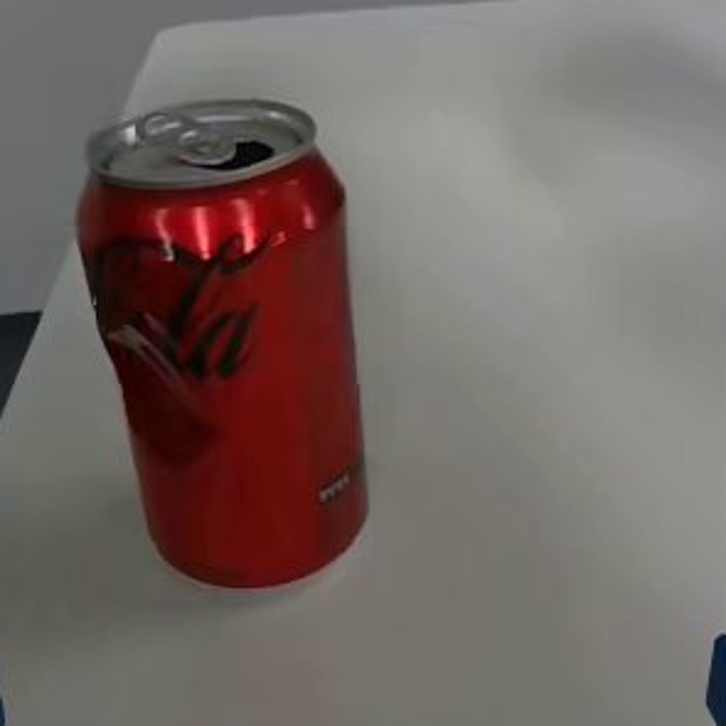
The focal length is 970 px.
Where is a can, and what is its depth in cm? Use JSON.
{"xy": [215, 271], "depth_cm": 20.9}
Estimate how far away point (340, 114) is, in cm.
61.4
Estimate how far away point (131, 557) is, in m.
0.283
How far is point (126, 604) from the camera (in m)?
0.267
